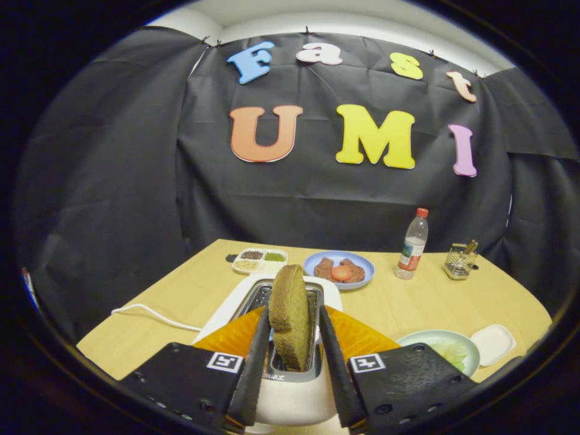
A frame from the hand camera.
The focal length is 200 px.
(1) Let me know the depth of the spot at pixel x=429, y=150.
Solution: 67.6 cm
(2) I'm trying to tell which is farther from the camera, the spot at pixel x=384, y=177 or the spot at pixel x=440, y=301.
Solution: the spot at pixel x=384, y=177
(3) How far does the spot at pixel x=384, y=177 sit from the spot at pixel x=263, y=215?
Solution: 55.5 cm
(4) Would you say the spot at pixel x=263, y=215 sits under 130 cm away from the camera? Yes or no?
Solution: yes
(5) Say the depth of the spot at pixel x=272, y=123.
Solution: 76.3 cm
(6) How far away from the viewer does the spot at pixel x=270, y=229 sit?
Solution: 84.1 cm
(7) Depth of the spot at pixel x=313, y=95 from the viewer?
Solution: 71.0 cm
